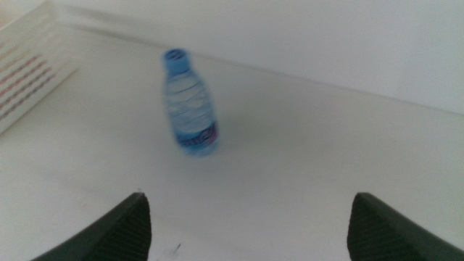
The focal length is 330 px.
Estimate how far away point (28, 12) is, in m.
0.49
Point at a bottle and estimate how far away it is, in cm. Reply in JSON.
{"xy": [187, 98], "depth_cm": 41.0}
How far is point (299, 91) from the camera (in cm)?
59.4
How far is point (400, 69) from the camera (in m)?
0.52
